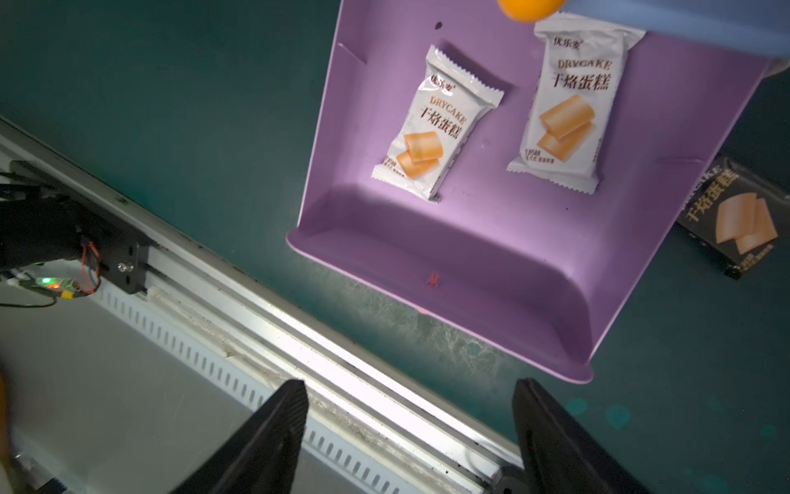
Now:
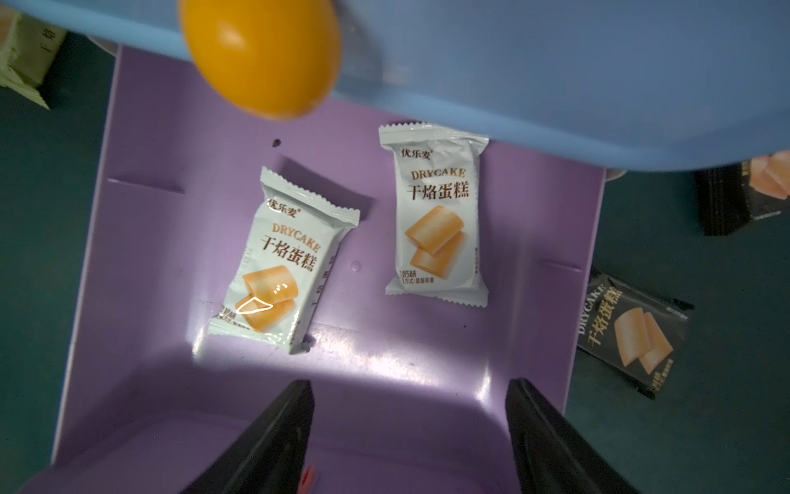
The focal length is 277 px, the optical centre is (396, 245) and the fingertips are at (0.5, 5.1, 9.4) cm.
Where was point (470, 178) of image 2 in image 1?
[614, 71]
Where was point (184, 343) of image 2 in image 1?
[352, 182]
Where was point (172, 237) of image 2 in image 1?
[357, 98]
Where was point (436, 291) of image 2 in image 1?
[552, 172]
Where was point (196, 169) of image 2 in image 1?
[376, 44]
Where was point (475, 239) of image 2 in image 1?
[601, 131]
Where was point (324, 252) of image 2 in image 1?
[468, 125]
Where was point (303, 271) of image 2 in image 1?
[449, 138]
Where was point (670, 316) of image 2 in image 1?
[787, 204]
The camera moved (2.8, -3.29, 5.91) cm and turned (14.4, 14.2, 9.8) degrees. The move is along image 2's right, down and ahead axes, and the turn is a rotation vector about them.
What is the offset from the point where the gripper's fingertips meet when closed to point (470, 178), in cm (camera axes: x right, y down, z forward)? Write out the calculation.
In image 1: (614, 71)
Lens distortion: small, but non-square pixels can throw off triangulation
Depth by eye ≈ 15.2 cm
Right of the camera ≈ 4.0 cm
Down from the camera ≈ -3.4 cm
Offset = (right, down, depth) − fingertips = (4.0, -3.4, 15.2) − (0.5, 5.1, 9.4) = (3.5, -8.5, 5.8) cm
Would the fingertips close on that exact spot? no
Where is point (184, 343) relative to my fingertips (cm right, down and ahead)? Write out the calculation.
In image 1: (352, 182)
Lens distortion: small
With the camera's turn undone = (352, 182) rotated by (-14.4, -14.2, -9.8) degrees = (274, 266)
Shift in x = 274 − 184 = 90 px
Pixels from centre = 274 − 396 = -122 px
Depth = (focal length × move right − pixels from centre × move ahead) ÷ shift = (277 × 2.8 − (-122) × 5.91) ÷ 90 = (775.6 − (-721.02)) ÷ 90 = 1496.62 ÷ 90 = 16.6 cm
Right of the camera ≈ -12.7 cm
Down from the camera ≈ 5.5 cm
Offset = (right, down, depth) − fingertips = (-12.7, 5.5, 16.6) − (0.5, 5.1, 9.4) = (-13.2, 0.4, 7.2) cm
Would the fingertips close on that exact spot? no
